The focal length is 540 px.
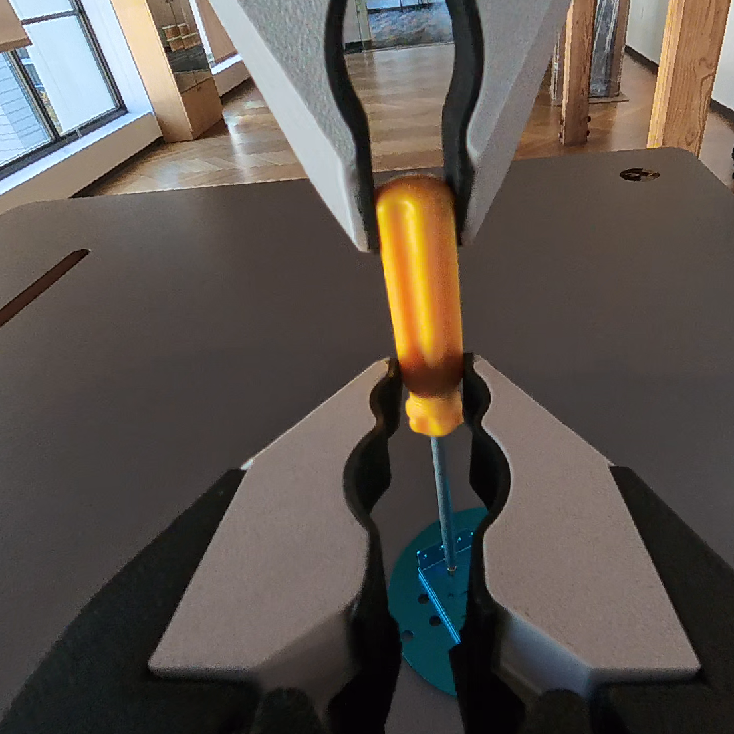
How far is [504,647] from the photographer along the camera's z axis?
6.6cm

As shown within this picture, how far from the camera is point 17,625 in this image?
0.23 metres

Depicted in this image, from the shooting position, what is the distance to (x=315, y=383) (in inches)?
12.60

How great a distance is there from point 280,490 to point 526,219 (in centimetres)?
42.0

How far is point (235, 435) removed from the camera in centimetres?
29.5

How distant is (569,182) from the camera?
51.2cm

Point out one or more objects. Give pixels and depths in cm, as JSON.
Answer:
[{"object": "screwdriver", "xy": [423, 300], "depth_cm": 12.0}, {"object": "small blue angle bracket", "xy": [443, 593], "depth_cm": 18.9}]

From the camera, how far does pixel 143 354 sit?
38.3cm

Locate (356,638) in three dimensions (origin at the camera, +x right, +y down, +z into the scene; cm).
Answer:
(-0.1, 3.7, 6.9)

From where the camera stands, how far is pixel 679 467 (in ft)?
0.72

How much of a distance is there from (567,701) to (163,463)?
266 mm

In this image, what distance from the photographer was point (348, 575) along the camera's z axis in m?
0.07

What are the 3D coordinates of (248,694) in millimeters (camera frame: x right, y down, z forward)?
(-13, 39, 62)
